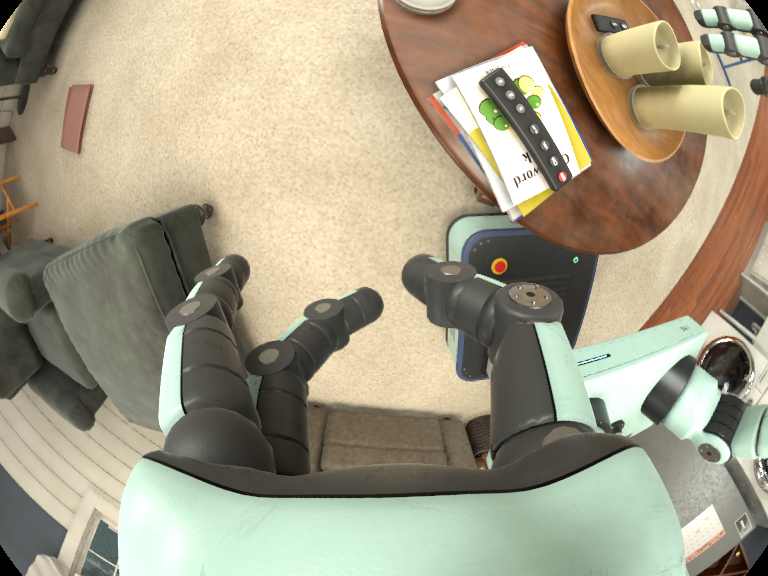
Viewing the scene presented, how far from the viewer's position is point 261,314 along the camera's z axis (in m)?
1.079

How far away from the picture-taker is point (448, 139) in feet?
1.184

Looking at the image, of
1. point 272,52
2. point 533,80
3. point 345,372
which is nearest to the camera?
point 533,80

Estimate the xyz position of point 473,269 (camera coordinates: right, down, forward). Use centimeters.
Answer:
(4.1, -0.9, 12.4)

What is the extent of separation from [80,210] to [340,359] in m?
1.637

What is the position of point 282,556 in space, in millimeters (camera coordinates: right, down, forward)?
(-10, 27, 18)

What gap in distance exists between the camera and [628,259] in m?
0.982

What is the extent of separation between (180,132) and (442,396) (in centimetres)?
165.1

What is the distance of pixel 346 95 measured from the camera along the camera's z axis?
721mm

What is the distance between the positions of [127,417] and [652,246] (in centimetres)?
271.1

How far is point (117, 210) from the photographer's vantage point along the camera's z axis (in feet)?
2.712

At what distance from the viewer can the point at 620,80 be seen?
0.274 metres

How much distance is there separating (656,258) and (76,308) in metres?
2.547

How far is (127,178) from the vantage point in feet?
2.525

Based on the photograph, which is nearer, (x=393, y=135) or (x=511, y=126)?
(x=511, y=126)

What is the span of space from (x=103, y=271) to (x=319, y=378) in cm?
100.8

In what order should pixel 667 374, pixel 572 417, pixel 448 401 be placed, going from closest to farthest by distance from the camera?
pixel 572 417
pixel 667 374
pixel 448 401

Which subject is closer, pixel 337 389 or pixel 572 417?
pixel 572 417

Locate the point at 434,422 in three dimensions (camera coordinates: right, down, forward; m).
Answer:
(0.257, 0.683, 1.288)

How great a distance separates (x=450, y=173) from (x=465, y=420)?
1.304m

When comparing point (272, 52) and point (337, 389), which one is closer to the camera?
point (272, 52)

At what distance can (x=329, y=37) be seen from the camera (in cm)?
62.0

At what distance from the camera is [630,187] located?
1.235 feet
